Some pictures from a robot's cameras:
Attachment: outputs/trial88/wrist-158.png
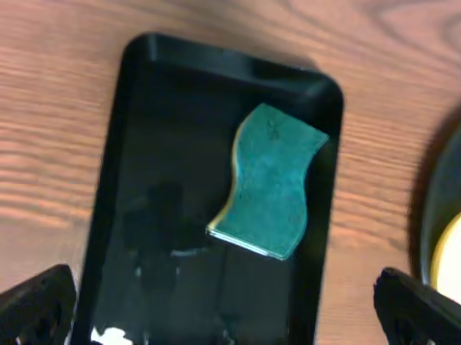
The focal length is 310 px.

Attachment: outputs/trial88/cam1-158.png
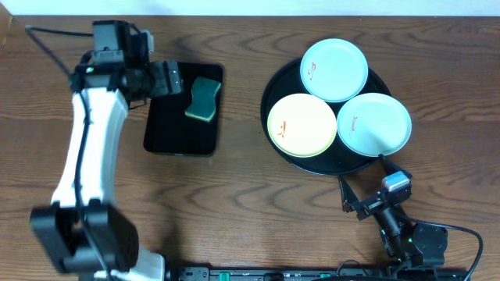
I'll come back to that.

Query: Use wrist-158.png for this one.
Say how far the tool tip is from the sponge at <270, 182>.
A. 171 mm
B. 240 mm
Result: A
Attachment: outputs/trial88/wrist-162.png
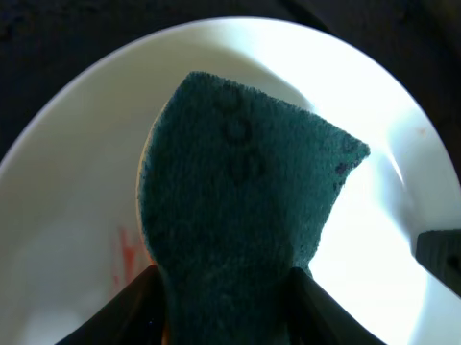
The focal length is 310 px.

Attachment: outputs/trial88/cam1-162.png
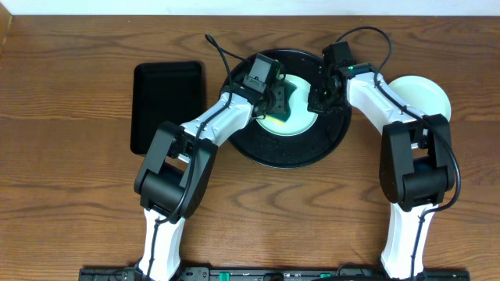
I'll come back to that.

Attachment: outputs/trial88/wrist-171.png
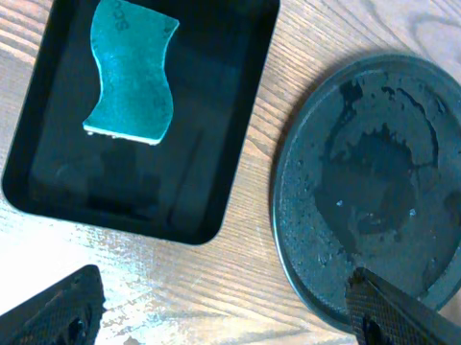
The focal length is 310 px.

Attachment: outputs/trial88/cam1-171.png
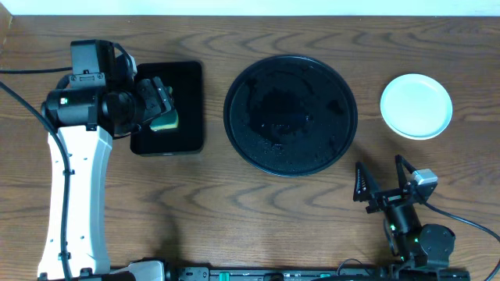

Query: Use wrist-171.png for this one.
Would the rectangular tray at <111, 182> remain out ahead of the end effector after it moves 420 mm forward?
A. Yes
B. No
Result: B
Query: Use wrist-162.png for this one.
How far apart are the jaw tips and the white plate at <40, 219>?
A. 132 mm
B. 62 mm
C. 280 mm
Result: B
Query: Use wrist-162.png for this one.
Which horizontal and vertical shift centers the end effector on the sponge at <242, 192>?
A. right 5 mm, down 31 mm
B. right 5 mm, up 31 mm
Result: B
